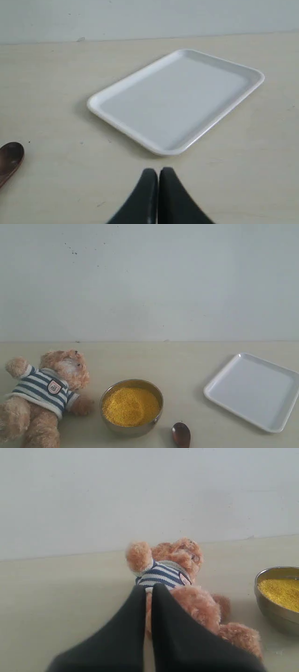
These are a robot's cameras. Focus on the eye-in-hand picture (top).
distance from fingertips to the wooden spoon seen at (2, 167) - 29.2 centimeters
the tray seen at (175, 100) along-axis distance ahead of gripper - 31.9 centimeters
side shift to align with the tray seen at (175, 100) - right by 2.9 centimeters
